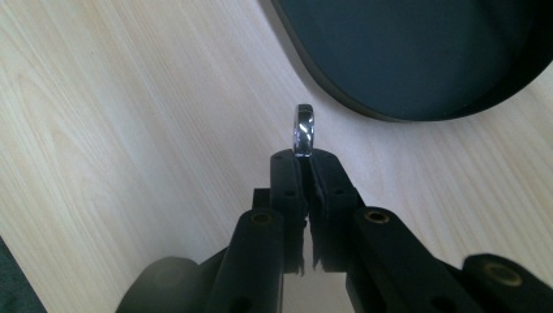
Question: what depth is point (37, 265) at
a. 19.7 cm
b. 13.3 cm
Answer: a. 19.7 cm

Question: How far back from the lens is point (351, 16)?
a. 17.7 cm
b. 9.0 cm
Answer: a. 17.7 cm

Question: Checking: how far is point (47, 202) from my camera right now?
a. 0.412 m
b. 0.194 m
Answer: b. 0.194 m

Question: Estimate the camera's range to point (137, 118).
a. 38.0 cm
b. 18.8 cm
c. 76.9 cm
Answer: b. 18.8 cm

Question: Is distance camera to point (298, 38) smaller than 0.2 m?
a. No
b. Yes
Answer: b. Yes

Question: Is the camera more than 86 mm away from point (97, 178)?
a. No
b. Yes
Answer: b. Yes

